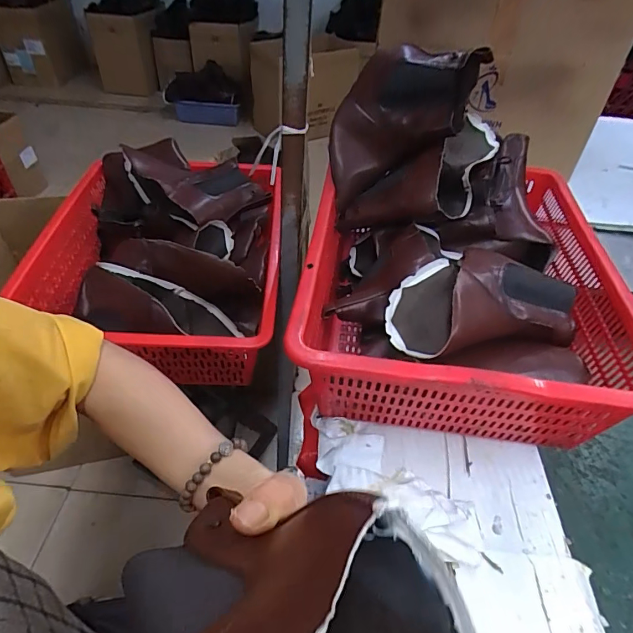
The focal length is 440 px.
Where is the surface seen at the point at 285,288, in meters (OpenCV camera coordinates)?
(-0.050, -0.045, 0.708)

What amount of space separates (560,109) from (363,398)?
776 mm

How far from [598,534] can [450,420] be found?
21.1 cm

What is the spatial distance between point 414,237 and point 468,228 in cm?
12.0

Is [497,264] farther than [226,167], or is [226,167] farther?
[226,167]

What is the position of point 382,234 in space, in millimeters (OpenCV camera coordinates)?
(96, -119, 632)

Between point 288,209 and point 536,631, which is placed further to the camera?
point 288,209

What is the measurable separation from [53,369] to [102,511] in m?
1.05

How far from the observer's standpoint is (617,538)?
485mm

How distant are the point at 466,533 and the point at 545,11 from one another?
0.86 metres

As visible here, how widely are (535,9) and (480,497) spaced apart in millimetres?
818

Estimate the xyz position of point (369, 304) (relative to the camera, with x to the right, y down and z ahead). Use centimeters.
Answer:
(6.4, -1.4, 52.1)

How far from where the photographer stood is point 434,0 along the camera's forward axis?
2.648ft

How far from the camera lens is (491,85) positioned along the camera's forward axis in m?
0.85

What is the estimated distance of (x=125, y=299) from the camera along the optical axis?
0.62m

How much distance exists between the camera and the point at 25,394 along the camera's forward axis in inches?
11.62

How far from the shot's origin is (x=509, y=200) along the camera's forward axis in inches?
26.24

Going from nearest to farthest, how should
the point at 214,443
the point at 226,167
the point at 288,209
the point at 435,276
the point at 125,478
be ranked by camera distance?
1. the point at 214,443
2. the point at 435,276
3. the point at 288,209
4. the point at 226,167
5. the point at 125,478

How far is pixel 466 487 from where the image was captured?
1.565 feet

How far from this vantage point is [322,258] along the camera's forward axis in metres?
0.55

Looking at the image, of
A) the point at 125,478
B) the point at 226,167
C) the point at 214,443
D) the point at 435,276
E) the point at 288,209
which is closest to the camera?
the point at 214,443

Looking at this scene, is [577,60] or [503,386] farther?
[577,60]

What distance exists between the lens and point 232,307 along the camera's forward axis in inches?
26.38
